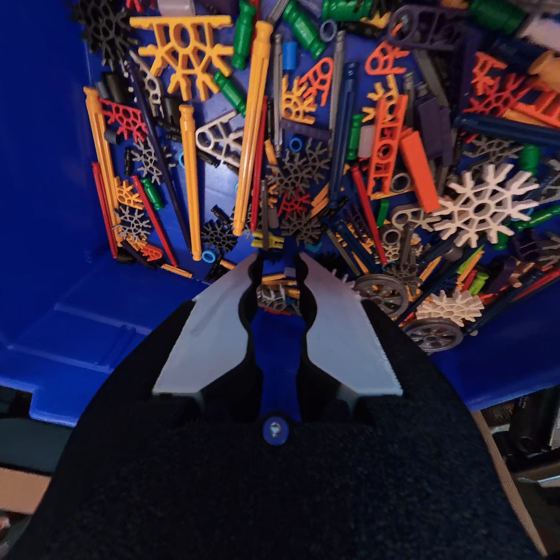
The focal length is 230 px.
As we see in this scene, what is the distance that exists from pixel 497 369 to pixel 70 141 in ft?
0.880

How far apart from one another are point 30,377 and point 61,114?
0.121 m

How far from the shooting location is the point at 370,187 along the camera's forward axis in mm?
110

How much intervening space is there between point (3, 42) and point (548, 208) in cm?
22.4

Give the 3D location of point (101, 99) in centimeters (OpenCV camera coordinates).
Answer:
(-8.0, -8.1, 10.5)

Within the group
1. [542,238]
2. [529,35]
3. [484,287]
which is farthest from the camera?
[484,287]

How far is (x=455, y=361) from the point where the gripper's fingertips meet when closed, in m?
0.155

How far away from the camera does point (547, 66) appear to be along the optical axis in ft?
0.254

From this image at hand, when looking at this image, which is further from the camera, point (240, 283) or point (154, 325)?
point (154, 325)

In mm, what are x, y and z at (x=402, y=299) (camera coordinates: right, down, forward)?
(77, 12, 148)

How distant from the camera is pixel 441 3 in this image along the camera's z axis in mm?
75

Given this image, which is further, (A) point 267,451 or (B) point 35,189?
(B) point 35,189

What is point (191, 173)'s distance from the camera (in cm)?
11.9

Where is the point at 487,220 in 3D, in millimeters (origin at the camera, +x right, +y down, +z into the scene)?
(99, -29, 113)

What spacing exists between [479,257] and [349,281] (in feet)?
0.240

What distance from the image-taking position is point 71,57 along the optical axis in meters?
0.093

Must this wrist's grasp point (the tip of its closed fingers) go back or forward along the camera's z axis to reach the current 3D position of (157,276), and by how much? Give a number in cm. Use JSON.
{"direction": "forward", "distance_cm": 1.9}

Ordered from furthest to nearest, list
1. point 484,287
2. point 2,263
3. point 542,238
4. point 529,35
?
point 484,287, point 542,238, point 2,263, point 529,35

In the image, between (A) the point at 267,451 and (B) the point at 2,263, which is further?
(B) the point at 2,263

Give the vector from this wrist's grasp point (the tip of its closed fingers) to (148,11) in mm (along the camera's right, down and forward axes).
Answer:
(-48, -83, -66)

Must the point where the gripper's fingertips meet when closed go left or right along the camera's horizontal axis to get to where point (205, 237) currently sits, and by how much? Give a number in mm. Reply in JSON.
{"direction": "left", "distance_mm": 48}

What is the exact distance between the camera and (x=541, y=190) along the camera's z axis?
0.104m

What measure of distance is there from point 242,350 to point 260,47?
0.105 m

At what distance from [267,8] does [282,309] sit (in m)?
0.148

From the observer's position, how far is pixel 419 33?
0.266 feet

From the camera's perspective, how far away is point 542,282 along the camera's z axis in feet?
0.437

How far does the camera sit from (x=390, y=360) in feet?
0.233
